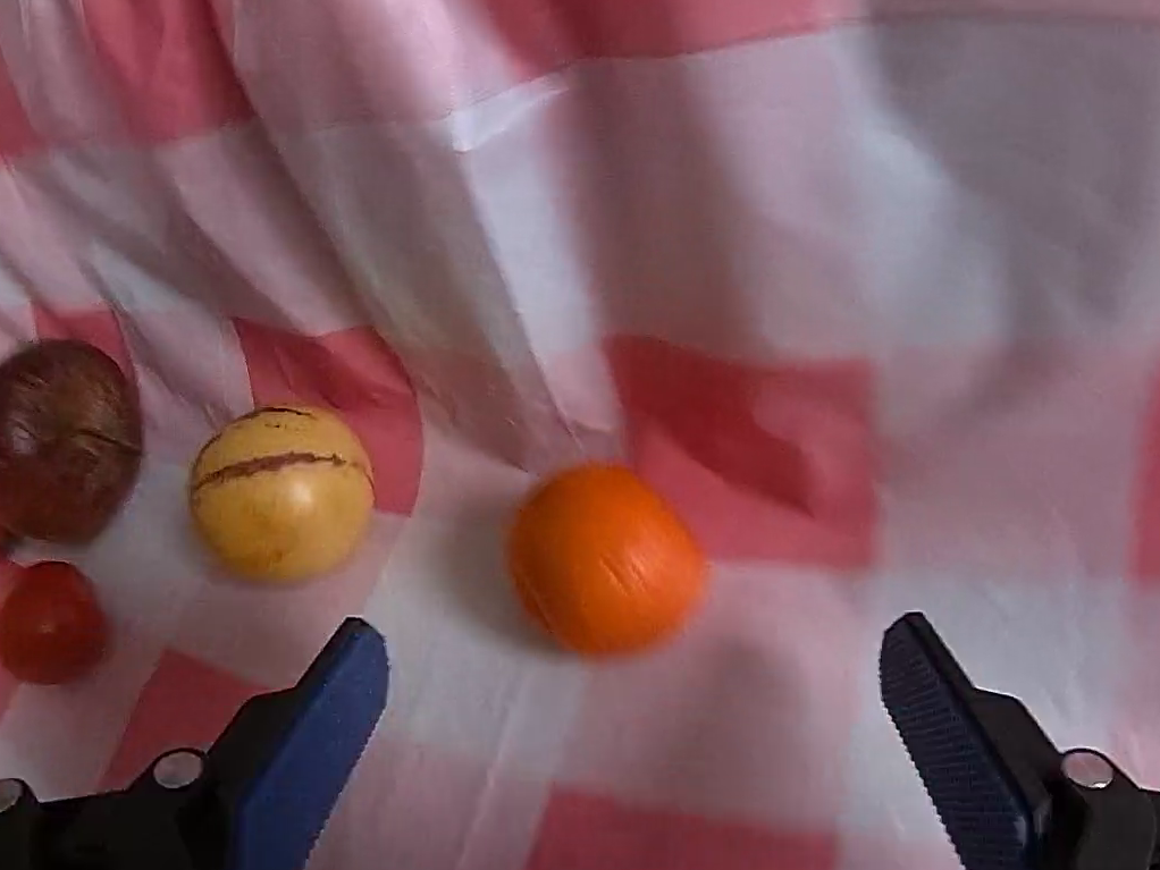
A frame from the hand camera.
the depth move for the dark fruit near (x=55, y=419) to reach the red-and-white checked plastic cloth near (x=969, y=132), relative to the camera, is closer
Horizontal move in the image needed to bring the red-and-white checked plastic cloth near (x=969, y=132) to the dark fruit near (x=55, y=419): left.
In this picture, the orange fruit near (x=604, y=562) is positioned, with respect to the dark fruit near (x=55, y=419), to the right.
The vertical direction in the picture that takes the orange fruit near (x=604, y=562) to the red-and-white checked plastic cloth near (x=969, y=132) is up.
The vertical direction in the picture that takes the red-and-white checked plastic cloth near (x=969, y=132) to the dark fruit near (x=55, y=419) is down.
